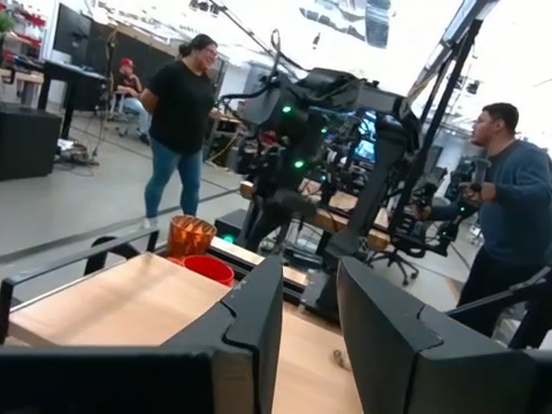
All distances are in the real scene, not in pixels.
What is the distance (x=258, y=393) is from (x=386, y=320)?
0.028 metres

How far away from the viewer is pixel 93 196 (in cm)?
359.5

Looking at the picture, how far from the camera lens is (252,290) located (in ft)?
0.267

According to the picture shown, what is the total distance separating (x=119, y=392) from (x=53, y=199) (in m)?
3.704

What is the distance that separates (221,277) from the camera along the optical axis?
642 mm

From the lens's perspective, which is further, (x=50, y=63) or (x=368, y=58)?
(x=368, y=58)

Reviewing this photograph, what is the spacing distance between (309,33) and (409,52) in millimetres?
1337

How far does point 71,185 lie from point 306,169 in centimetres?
371.6

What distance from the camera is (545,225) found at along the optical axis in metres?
1.749

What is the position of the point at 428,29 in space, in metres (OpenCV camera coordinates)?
(1.910, -2.225, 4.622)

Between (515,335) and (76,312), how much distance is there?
75.4 centimetres

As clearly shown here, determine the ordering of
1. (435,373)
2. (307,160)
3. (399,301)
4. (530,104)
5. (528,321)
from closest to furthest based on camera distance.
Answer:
(435,373) → (399,301) → (307,160) → (528,321) → (530,104)

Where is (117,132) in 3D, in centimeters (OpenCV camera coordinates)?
(-257.9, -120.9, 610.7)

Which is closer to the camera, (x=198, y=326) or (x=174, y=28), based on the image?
(x=198, y=326)

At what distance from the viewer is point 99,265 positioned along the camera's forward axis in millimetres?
712

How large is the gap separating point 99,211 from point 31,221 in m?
0.645

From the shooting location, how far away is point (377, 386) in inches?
3.07

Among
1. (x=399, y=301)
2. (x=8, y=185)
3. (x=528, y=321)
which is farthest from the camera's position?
(x=8, y=185)

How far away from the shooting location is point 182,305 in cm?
38.2

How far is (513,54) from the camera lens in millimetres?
4239

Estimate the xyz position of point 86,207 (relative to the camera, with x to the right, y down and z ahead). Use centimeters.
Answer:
(-166.9, 0.6, 329.9)

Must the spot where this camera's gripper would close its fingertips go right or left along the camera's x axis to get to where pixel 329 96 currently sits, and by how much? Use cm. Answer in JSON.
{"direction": "right", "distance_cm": 6.6}

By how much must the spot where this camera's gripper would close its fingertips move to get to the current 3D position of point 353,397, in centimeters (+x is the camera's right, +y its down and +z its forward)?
(5.8, 15.0, 21.9)

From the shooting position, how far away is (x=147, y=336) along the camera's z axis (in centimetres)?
32.0

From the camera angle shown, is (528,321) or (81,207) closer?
(528,321)

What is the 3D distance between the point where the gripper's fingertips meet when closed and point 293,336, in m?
0.307

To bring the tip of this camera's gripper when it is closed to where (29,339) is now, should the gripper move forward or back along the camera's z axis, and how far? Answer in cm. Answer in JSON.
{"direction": "forward", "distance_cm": 17.2}
